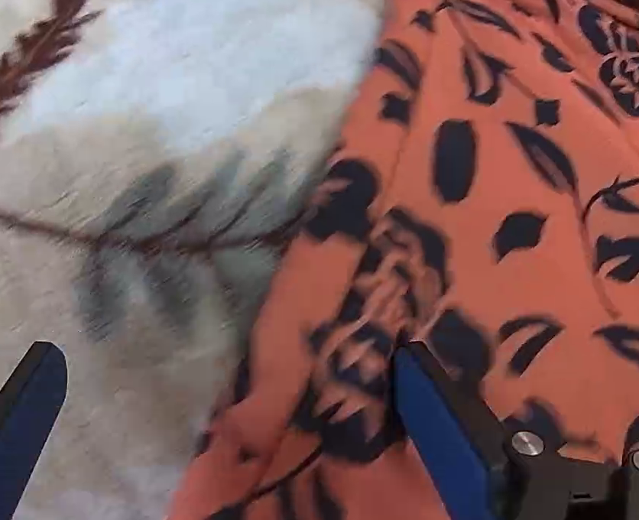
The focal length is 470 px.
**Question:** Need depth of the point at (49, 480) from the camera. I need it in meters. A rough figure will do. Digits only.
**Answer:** 0.11

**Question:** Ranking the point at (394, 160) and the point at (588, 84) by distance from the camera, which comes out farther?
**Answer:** point at (588, 84)

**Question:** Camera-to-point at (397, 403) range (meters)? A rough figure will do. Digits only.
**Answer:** 0.11

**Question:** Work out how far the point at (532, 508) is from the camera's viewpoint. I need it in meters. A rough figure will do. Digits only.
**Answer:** 0.06

